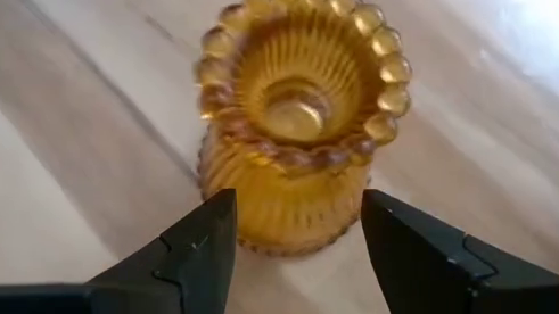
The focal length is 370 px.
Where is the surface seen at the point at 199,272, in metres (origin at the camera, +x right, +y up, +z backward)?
(-0.015, -0.021, -0.068)

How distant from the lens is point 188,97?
0.531 feet

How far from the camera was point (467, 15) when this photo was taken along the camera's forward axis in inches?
6.88

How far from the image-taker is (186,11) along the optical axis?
0.561ft

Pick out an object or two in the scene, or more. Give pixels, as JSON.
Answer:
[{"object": "amber holder", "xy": [297, 116]}]

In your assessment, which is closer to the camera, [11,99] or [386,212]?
[386,212]

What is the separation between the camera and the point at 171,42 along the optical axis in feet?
0.549

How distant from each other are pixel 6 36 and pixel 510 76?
0.233 metres

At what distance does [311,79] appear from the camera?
98 mm

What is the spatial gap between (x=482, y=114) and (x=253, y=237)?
0.114 metres

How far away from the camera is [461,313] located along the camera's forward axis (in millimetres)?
64

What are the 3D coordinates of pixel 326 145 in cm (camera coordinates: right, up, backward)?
(1.1, 0.3, -8.7)

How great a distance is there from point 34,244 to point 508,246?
0.191 m

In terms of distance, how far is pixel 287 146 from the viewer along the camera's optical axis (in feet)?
0.284

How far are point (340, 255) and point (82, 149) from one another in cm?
11.7

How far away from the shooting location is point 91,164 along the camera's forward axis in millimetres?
154

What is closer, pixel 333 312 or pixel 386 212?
pixel 386 212

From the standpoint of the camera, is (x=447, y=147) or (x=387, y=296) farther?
(x=447, y=147)
